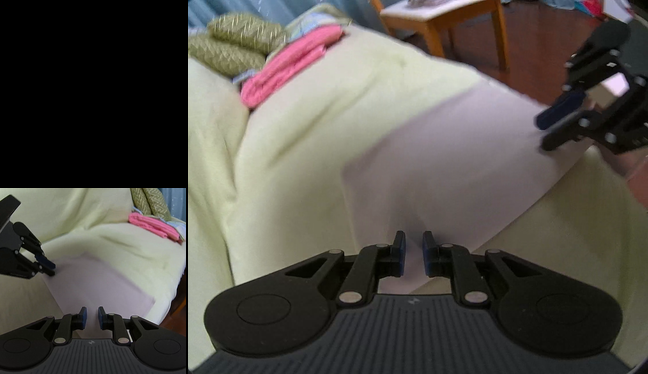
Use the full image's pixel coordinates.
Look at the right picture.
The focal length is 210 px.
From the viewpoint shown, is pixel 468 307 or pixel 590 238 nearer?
pixel 468 307

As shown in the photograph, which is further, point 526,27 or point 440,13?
point 526,27

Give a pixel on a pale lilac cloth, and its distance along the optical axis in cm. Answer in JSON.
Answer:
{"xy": [447, 160], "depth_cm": 21.6}

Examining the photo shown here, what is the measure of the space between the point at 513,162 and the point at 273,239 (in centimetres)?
32.4

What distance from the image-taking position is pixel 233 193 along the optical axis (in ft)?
1.167

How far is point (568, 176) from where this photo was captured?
166 millimetres

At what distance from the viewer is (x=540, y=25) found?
0.992 m

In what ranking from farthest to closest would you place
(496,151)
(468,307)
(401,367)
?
(496,151), (468,307), (401,367)

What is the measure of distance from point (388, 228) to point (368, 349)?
0.163 meters

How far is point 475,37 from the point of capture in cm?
108.5

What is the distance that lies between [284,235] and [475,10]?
31.35 inches

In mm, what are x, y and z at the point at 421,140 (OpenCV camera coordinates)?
(8, -48, 239)

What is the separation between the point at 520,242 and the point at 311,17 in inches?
43.36

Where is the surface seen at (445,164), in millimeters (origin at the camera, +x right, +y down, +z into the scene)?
(31, -19, 214)

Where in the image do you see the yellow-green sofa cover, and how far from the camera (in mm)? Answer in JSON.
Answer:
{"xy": [302, 121], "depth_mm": 369}

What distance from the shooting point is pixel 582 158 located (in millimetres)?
167

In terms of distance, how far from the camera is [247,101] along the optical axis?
500 millimetres

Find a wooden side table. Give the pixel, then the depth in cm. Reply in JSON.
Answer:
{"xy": [447, 20], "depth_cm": 52.7}

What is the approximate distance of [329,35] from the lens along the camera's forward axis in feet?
1.610

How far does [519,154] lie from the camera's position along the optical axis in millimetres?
193
